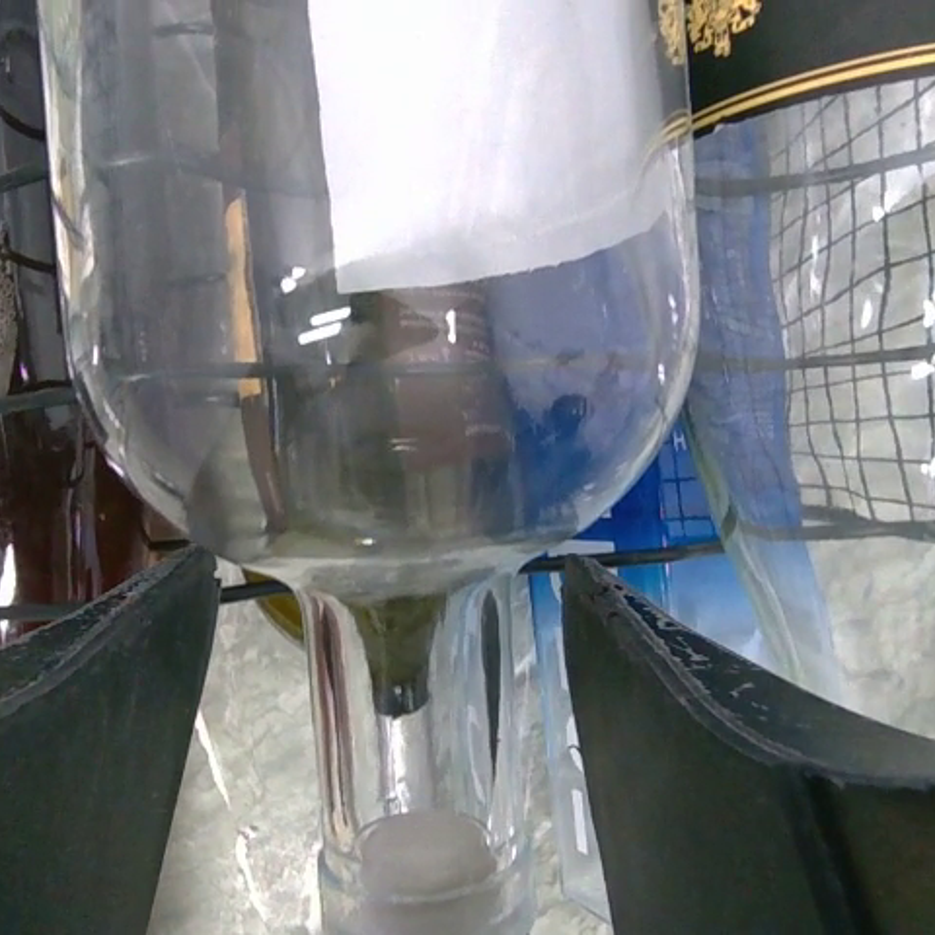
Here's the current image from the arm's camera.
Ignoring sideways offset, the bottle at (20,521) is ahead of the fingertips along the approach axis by 0.038 m.
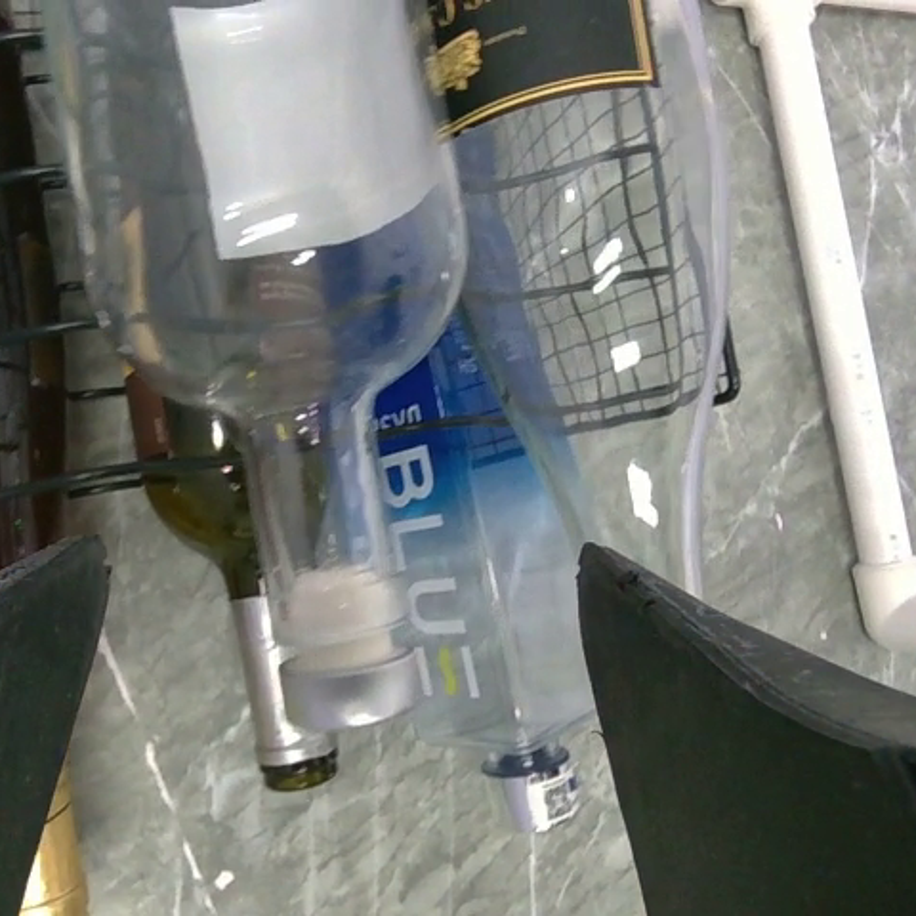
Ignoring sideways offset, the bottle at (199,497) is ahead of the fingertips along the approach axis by 0.084 m.
